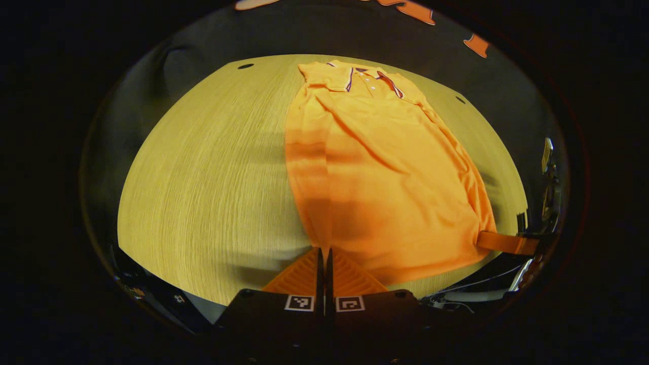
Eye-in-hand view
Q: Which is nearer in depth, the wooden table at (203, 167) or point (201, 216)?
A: Point (201, 216)
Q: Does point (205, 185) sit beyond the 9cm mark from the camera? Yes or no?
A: Yes
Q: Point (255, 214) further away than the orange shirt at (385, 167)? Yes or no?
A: No
